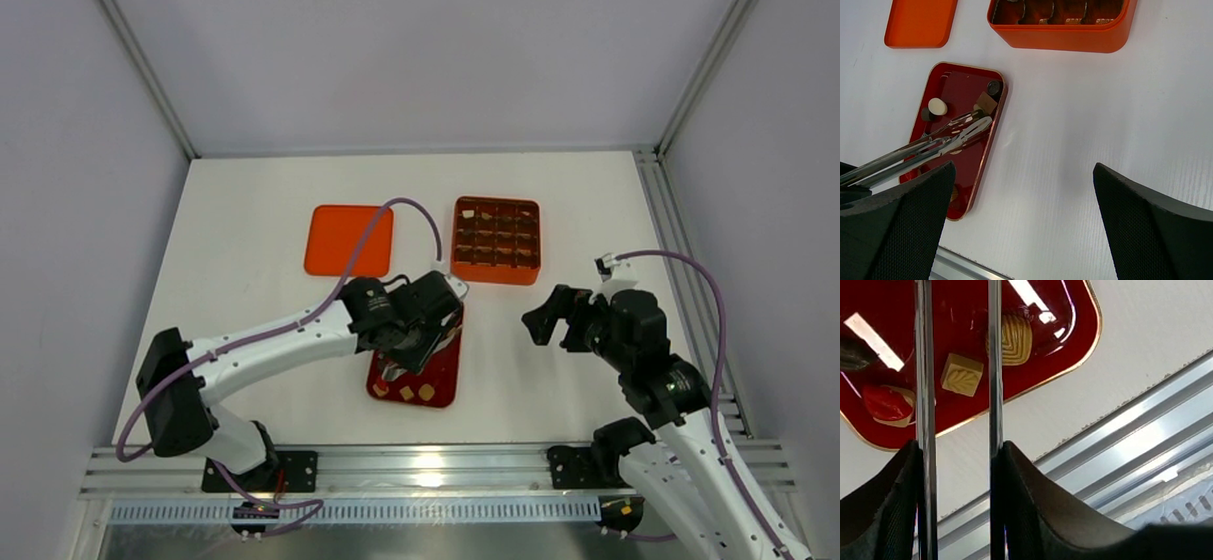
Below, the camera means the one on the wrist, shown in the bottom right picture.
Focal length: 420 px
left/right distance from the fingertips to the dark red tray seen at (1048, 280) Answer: Taken left-right from the claw, the dark red tray seen at (1048, 280) is located 51 mm right.
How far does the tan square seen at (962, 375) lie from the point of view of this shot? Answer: From where the picture was taken, the tan square seen at (962, 375) is about 261 mm away.
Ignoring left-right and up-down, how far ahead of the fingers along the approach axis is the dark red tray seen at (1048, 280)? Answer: To be level with the dark red tray seen at (1048, 280), the gripper must still advance 130 mm.
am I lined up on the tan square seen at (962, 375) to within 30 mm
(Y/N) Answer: N.
